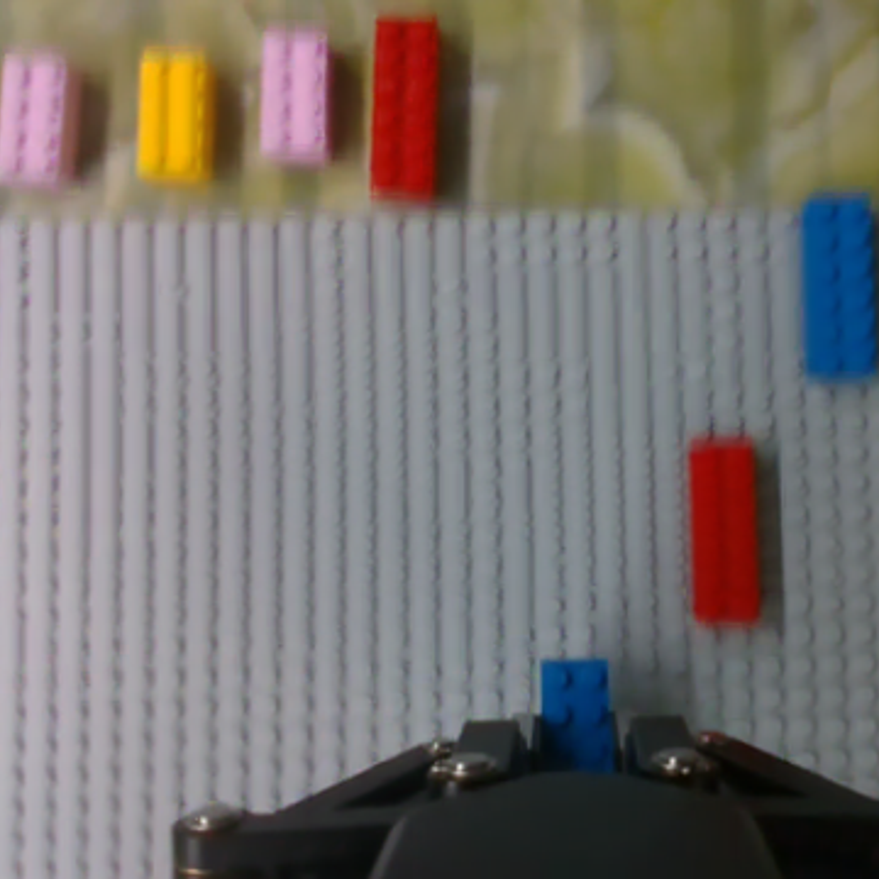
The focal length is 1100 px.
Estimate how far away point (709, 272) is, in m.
0.290
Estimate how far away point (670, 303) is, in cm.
28.8
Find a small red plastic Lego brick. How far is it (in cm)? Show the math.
Position in the image: (721, 460)
Edges: (722, 437), (726, 623)
Size in the image = √((726 − 722)² + (623 − 437)²) = 186 px
True size ≈ 4.6 cm
Distance = focal length × true size / size in the image = 1100 × 4.6 / 186 = 27.2 cm
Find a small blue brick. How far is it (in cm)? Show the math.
Position in the image: (836, 218)
Edges: (837, 196), (842, 379)
Size in the image = √((842 − 837)² + (379 − 196)²) = 183 px
True size ≈ 4.7 cm
Distance = focal length × true size / size in the image = 1100 × 4.7 / 183 = 28.3 cm
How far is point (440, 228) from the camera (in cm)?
28.8
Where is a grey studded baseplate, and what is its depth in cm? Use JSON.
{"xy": [250, 467], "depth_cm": 28.3}
